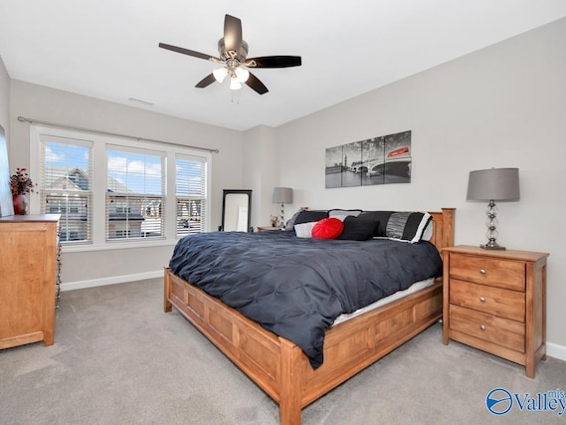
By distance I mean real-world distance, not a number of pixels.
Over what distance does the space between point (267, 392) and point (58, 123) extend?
4131mm

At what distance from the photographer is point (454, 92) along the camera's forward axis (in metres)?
2.93

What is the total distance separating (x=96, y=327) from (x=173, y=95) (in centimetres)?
297

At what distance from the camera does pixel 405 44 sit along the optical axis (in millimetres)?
2655

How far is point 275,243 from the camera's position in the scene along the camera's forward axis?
2.65 metres

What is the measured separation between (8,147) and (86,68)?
1425 mm

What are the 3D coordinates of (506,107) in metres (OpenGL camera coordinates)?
(2.00, 0.94, -2.60)

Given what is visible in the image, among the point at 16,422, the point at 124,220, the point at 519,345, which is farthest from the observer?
the point at 124,220

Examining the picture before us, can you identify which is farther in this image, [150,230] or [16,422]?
[150,230]

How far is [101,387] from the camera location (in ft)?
5.70

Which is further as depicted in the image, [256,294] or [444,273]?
[444,273]

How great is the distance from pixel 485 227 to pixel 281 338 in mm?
2316

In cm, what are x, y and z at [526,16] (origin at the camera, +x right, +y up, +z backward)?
(194, 156, -231)

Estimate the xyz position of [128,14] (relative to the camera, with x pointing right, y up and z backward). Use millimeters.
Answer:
(-1250, 1602, -2200)

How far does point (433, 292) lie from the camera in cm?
263

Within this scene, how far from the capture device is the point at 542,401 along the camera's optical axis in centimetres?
178

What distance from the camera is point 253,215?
5198 mm

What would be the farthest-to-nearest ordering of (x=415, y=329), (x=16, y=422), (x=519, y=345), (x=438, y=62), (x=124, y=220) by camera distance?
(x=124, y=220) > (x=438, y=62) > (x=415, y=329) > (x=519, y=345) > (x=16, y=422)

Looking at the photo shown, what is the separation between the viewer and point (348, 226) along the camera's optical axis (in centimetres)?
305

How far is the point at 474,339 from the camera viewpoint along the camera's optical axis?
2.30 metres

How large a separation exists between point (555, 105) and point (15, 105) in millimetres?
5614

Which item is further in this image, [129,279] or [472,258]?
[129,279]

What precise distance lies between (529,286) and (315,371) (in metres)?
1.63
